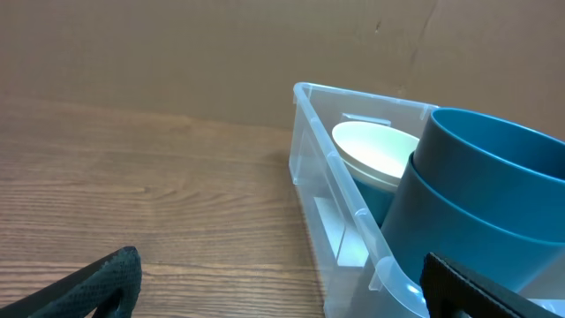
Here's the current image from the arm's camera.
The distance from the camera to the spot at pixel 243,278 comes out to 0.284 m.
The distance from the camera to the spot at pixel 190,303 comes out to 0.252 m.
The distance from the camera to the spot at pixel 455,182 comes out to 0.147 m.
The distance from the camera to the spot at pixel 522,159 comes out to 0.180 m.
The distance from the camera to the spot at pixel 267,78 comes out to 0.570 m.
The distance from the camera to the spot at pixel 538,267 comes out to 0.150 m.
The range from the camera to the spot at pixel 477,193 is 0.140 m.
